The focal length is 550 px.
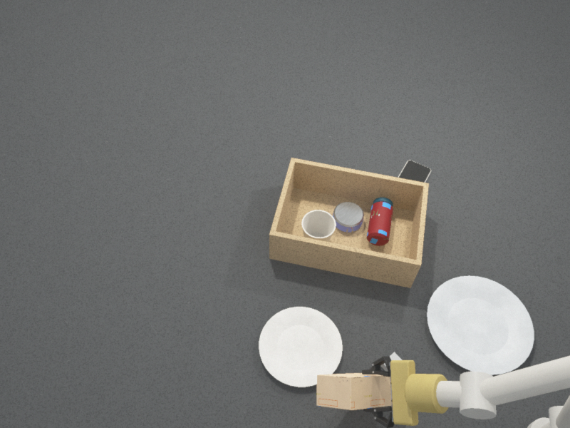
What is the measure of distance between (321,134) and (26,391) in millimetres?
1079

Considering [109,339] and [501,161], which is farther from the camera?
[501,161]

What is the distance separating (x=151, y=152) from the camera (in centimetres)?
167.4

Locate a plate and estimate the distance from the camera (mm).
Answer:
(300, 346), 1328 mm

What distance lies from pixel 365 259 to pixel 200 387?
19.69 inches

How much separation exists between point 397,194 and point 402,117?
0.377 meters

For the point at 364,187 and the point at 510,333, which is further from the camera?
the point at 364,187

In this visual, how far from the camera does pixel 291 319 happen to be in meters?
1.362

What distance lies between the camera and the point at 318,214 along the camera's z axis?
1.463m

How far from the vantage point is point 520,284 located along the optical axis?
1.445m

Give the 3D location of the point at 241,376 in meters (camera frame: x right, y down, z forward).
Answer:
(-0.101, 0.381, 1.287)

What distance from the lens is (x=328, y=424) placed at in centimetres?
123.0

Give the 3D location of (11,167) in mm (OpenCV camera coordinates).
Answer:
(-814, -139, 1627)

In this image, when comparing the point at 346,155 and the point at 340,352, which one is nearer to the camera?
the point at 340,352

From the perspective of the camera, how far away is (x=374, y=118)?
5.838 feet

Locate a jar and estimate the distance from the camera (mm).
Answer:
[380,222], 1471 mm

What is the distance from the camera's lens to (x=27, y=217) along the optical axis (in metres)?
1.527

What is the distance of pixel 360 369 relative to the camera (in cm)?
130.4

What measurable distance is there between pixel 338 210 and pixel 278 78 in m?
0.603
